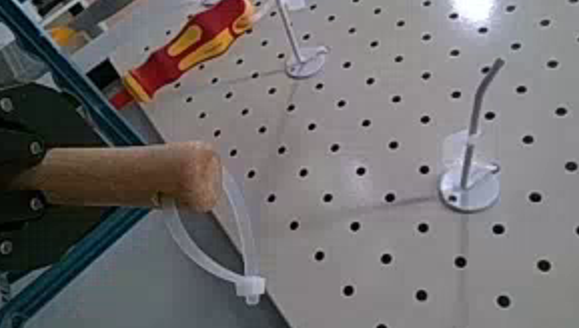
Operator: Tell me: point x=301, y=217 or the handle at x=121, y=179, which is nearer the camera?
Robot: the handle at x=121, y=179
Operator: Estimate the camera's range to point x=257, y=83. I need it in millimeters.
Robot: 375mm
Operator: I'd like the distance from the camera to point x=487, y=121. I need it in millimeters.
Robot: 284mm
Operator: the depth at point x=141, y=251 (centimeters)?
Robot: 35.1cm
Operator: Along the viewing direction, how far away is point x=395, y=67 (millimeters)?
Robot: 336mm
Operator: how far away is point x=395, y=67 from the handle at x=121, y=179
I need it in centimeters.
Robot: 27.3cm
